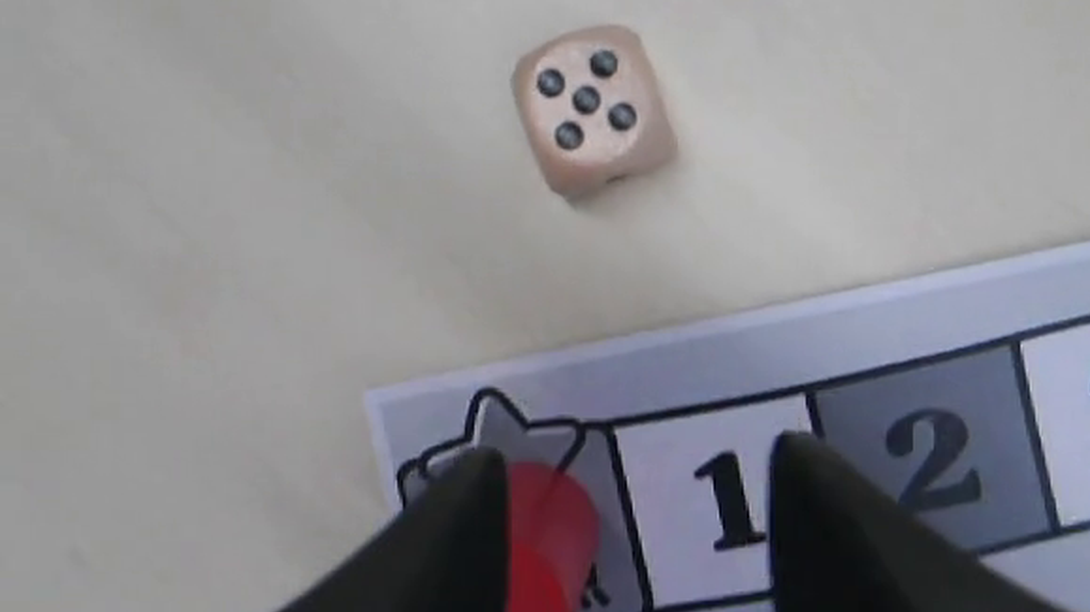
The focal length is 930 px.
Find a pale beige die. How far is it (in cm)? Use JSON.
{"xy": [609, 132], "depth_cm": 18.6}
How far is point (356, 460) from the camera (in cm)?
22.2
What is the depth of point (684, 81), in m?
0.212
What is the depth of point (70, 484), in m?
0.228
